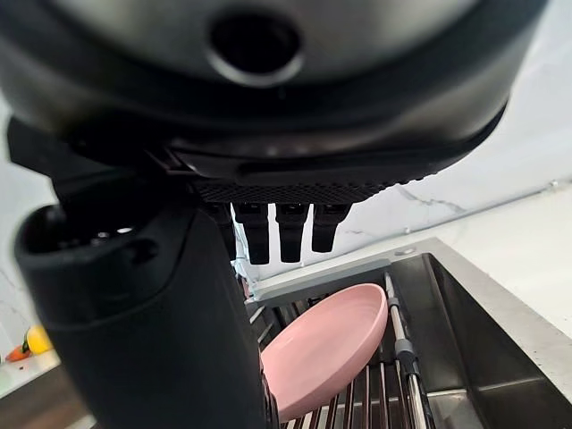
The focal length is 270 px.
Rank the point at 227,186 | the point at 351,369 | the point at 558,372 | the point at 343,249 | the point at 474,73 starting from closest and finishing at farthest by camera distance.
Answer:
the point at 474,73 → the point at 227,186 → the point at 558,372 → the point at 351,369 → the point at 343,249

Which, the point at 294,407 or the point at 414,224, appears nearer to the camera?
the point at 294,407

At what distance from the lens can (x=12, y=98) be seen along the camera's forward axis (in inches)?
1.78

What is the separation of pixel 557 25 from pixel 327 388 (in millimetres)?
588

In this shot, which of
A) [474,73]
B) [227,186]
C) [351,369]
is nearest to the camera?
[474,73]

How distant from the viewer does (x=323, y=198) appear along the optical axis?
0.308 ft

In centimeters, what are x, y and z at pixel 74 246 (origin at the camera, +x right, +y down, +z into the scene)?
(-3.8, 0.4, 4.9)

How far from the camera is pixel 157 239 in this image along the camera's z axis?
52mm

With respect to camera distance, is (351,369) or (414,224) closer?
(351,369)

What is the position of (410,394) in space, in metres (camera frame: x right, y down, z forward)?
(0.069, 0.094, 0.150)

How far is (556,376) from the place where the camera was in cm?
11.3

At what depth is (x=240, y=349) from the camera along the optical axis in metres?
0.069

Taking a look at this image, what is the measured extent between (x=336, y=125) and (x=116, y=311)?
0.173 feet

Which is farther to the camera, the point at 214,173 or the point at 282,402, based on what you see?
the point at 282,402

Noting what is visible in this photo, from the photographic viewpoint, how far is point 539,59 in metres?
0.404

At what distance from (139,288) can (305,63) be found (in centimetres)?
4.9

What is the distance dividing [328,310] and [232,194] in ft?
1.042

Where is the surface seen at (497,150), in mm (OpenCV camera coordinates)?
(351, -124, 451)

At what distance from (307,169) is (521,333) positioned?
6.14 inches

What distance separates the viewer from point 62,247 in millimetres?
52

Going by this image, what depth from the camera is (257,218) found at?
158 millimetres

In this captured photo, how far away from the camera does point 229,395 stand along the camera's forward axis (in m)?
0.065

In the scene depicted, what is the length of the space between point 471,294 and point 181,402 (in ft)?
0.675
